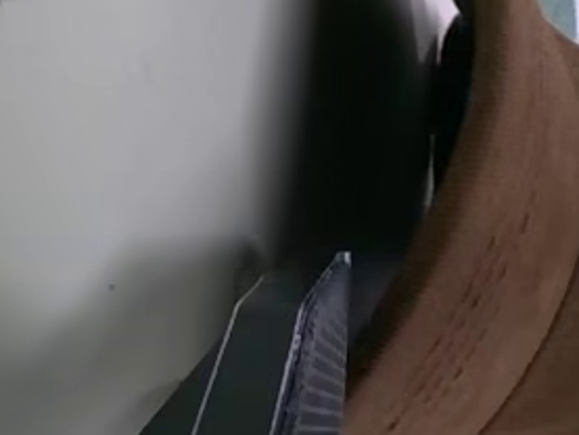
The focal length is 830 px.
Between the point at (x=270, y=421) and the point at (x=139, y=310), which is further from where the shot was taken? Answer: The point at (x=139, y=310)
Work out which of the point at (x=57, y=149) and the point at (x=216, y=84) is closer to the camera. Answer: The point at (x=57, y=149)
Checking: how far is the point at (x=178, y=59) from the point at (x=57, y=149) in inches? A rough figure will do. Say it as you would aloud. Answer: One inch
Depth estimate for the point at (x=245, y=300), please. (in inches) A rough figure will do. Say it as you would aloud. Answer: Three inches
